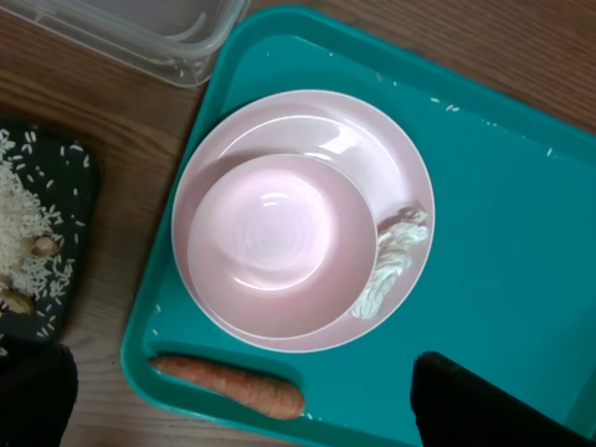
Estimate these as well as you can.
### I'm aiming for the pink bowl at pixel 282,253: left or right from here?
Right, that's it.

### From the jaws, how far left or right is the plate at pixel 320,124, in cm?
Probably 5.2 cm to the right.

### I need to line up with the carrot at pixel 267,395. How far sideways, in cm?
About 1.7 cm to the right.

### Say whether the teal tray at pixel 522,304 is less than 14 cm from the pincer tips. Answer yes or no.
no

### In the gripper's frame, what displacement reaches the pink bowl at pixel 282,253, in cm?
It's 2.7 cm to the right, 7.7 cm down and 18.5 cm forward.

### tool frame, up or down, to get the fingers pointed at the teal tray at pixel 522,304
Move down.

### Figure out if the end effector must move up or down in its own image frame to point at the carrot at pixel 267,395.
Down, in the image.

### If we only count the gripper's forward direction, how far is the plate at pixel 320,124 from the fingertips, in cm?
Roughly 20.7 cm ahead of the tips.

